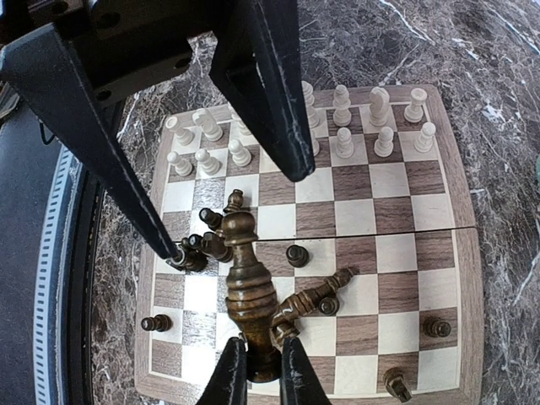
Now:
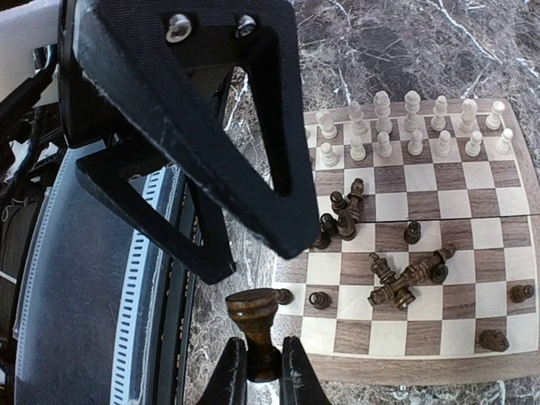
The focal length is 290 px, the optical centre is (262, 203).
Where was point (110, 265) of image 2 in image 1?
[23, 280]
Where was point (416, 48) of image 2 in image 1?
[332, 29]
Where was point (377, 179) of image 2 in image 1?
[262, 188]
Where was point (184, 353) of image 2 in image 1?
[89, 372]
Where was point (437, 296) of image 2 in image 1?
[329, 329]
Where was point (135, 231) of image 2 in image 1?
[41, 245]
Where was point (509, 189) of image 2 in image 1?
[428, 196]
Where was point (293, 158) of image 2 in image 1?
moved
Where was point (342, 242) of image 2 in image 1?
[220, 264]
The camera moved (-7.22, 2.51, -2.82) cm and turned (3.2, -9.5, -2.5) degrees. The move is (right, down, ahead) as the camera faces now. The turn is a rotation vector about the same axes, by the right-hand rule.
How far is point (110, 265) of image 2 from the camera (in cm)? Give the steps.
Same point in image 1: (23, 280)
Lens distortion: too large to triangulate
Depth ≈ 39.5 cm
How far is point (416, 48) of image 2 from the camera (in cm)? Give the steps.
Same point in image 1: (332, 29)
Lens distortion: too large to triangulate
Depth ≈ 34.0 cm
